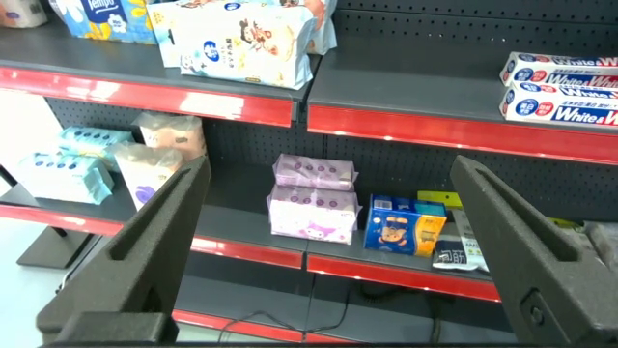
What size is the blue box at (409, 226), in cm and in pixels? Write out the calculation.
Real span ~ 16.3 cm
Opposite edges: (367, 220), (441, 231)
Span in pixels = sqrt((441 - 367)**2 + (231 - 220)**2) = 75 px
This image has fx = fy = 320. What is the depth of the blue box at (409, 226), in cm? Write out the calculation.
Distance from the camera = focal length * real span / span in pixels = 320 * 16.3 / 75 = 69.5 cm
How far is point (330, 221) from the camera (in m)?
0.73
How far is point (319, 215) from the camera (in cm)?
72.4
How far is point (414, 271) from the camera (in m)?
0.72
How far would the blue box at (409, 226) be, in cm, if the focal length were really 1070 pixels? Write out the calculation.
Distance from the camera = focal length * real span / span in pixels = 1070 * 16.3 / 75 = 232.5 cm
